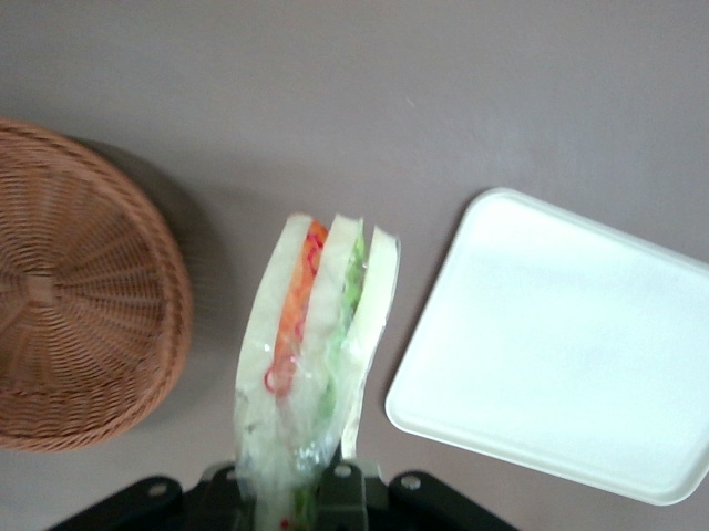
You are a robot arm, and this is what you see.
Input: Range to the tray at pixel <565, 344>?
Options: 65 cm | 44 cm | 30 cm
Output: 44 cm
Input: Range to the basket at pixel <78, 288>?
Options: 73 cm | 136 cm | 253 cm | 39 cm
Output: 39 cm
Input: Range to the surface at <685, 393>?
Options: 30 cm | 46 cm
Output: 46 cm
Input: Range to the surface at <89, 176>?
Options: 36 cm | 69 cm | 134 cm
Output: 36 cm
